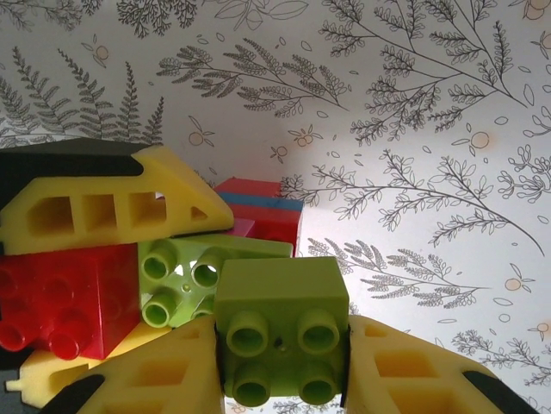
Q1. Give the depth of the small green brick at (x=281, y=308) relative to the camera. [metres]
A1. It's 0.079 m away.

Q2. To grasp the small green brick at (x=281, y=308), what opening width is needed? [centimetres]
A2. My estimate is 3.1 cm.

